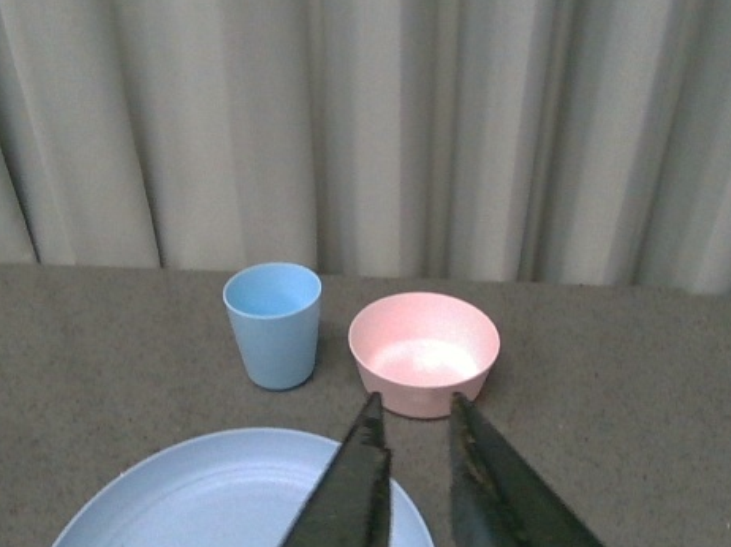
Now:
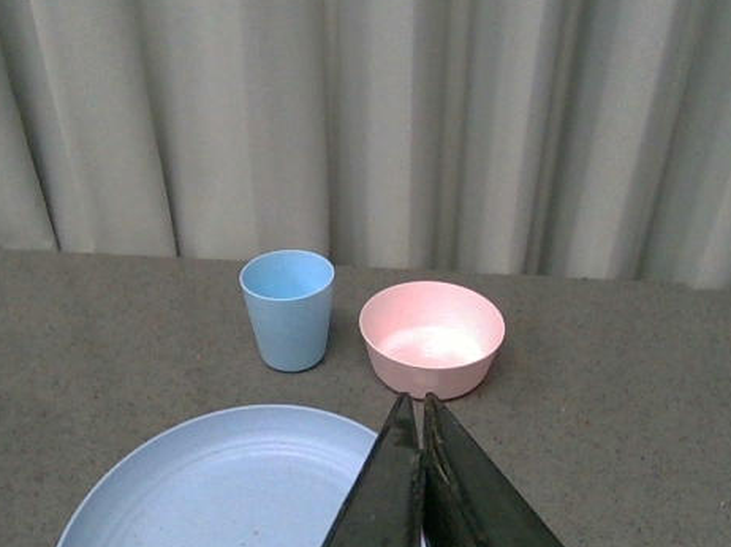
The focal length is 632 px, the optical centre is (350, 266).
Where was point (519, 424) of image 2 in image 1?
[516, 442]
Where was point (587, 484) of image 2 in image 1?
[588, 507]
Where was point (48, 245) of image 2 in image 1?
[26, 258]
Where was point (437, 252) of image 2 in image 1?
[429, 259]
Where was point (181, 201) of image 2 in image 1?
[163, 210]
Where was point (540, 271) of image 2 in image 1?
[534, 277]
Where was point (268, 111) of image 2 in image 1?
[251, 117]
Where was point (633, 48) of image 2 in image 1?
[628, 48]
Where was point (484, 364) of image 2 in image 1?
[479, 379]
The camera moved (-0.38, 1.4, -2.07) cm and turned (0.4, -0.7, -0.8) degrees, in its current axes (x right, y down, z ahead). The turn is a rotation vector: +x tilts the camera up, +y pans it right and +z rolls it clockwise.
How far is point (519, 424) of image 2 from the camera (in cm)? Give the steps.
Same point in image 1: (516, 442)
Lens distortion: small
Without the rotation = (516, 442) rotated by (-0.4, 0.7, 0.8) degrees = (522, 450)
Disparity in y = 450 − 424 = 26 px
Pixels from centre = 450 − 266 = 184 px
Depth = (focal length × move down − pixels from centre × move ahead) ÷ disparity = (632 × 1.4 − 184 × (-2.07)) ÷ 26 = (884.8 − (-380.88)) ÷ 26 = 1265.68 ÷ 26 = 48.7 cm
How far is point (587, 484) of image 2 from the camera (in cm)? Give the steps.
Same point in image 1: (588, 507)
Lens distortion: small
Without the rotation = (588, 507) rotated by (-0.4, 0.7, 0.8) degrees = (594, 517)
Disparity in y = 517 − 484 = 33 px
Pixels from centre = 517 − 266 = 251 px
Depth = (focal length × move down − pixels from centre × move ahead) ÷ disparity = (632 × 1.4 − 251 × (-2.07)) ÷ 33 = (884.8 − (-519.57)) ÷ 33 = 1404.37 ÷ 33 = 42.6 cm
